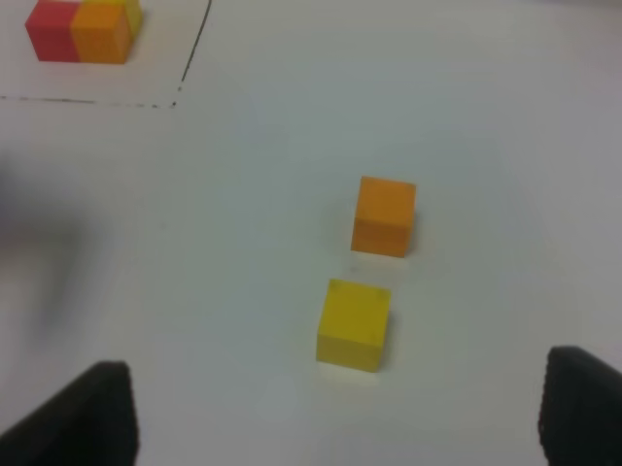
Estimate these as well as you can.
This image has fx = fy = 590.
The breadth of the orange cube near (383, 216) is about 4.1 cm.
The breadth of the yellow cube near (353, 326) is about 4.1 cm.
In camera coordinates, the orange cube near (383, 216) has a depth of 41.5 cm.
